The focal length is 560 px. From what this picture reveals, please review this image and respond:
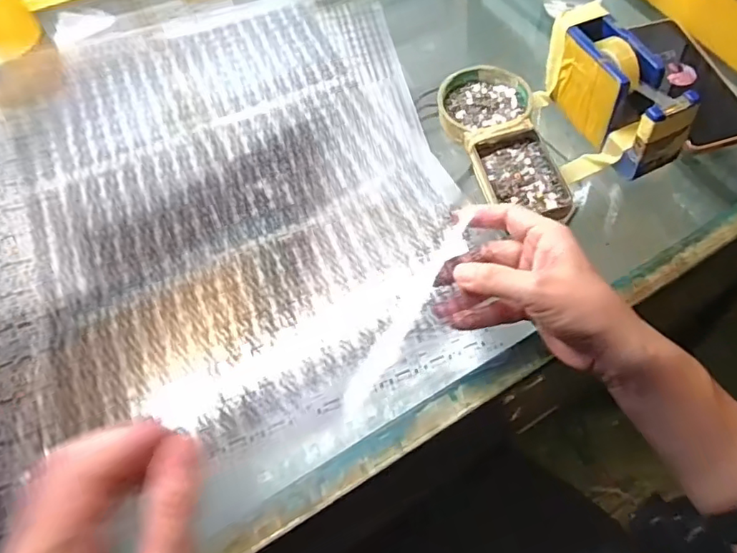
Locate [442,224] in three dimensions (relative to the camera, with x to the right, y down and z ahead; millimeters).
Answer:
(55, -37, 389)

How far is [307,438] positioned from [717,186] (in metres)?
0.56

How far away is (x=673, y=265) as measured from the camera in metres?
0.40

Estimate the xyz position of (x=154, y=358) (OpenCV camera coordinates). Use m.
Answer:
(-0.143, 0.054, 0.432)

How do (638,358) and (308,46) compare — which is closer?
(638,358)

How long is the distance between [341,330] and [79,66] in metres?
0.41

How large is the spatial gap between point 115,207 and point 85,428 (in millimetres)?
182

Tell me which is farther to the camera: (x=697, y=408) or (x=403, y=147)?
(x=403, y=147)

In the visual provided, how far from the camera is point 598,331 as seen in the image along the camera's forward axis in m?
0.31

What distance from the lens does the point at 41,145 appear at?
1.824 ft

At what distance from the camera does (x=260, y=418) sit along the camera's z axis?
397mm

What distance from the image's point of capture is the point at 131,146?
53.9 centimetres

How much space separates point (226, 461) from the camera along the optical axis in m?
0.39

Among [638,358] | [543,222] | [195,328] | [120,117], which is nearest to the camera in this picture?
[638,358]

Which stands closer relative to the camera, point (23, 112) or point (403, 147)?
point (403, 147)

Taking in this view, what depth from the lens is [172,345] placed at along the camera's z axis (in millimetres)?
434

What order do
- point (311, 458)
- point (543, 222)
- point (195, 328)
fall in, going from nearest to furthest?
point (543, 222)
point (311, 458)
point (195, 328)

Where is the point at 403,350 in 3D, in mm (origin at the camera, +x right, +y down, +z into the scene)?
(28, 49, 396)

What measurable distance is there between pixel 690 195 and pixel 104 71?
0.66 m

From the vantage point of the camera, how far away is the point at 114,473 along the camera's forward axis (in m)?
0.28

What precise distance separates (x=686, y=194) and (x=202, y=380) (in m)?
0.57

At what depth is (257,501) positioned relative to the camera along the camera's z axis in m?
0.38

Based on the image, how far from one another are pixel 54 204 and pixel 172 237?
114 mm
